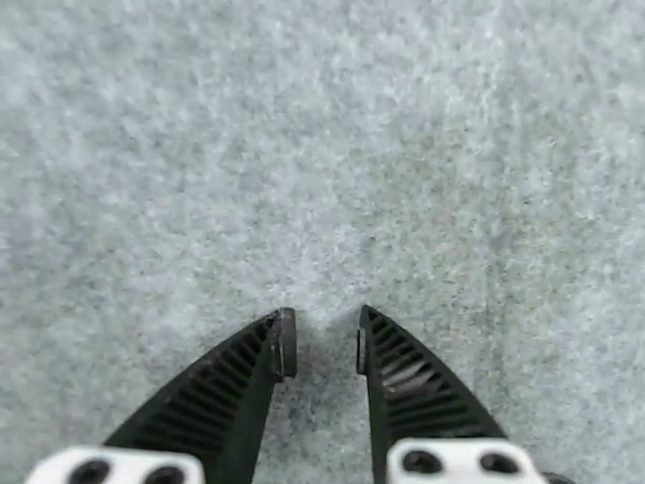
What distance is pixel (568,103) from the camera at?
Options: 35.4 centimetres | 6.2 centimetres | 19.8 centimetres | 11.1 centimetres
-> 11.1 centimetres
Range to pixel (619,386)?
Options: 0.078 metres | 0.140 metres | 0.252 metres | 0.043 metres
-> 0.140 metres
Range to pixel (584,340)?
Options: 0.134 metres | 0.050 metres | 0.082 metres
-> 0.134 metres
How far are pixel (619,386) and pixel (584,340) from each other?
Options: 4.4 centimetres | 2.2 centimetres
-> 2.2 centimetres
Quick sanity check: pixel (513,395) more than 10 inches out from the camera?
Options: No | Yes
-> No
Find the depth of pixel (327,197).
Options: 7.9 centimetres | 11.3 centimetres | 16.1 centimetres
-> 11.3 centimetres
